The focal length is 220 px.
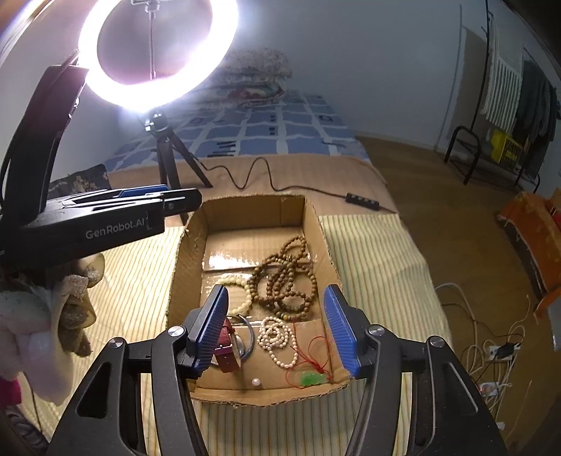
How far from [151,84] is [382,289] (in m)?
0.456

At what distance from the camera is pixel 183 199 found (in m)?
0.148

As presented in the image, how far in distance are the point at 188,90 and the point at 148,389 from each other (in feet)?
1.354

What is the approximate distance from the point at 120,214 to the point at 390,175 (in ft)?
4.370

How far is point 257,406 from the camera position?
13.2 centimetres

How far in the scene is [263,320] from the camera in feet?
0.792

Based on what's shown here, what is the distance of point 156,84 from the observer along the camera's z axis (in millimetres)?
231

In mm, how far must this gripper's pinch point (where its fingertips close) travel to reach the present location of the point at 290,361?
132

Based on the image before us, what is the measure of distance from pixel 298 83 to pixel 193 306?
153.8 cm

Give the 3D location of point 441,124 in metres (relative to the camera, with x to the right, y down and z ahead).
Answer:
(1.443, -0.947, 1.283)

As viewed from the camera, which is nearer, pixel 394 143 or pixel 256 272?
pixel 256 272

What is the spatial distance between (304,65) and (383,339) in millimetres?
1604

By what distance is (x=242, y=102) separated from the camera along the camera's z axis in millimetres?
941

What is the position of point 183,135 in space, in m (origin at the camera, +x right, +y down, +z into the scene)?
(-0.351, -0.370, 0.707)

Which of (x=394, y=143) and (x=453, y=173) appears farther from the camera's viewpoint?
(x=394, y=143)

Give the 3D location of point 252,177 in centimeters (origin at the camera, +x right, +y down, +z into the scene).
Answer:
(-5.3, -12.4, 46.8)

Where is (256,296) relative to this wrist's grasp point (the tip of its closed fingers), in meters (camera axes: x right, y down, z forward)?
(-0.025, 0.041, 0.125)

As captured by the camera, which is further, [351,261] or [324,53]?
[324,53]

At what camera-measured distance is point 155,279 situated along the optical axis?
285mm

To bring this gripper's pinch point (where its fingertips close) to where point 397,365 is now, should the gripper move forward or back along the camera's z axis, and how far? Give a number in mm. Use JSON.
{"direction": "back", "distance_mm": 73}

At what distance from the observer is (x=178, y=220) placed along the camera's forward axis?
382 mm

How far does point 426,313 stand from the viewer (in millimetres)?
241

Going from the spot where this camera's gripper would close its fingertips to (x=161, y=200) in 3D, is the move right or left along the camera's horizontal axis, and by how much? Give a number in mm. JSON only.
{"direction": "left", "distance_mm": 61}

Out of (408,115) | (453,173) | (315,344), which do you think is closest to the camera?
(315,344)

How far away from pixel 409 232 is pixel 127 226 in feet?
3.240

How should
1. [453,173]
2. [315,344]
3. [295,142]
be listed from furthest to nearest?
1. [453,173]
2. [295,142]
3. [315,344]

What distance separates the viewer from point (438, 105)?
3.823 ft
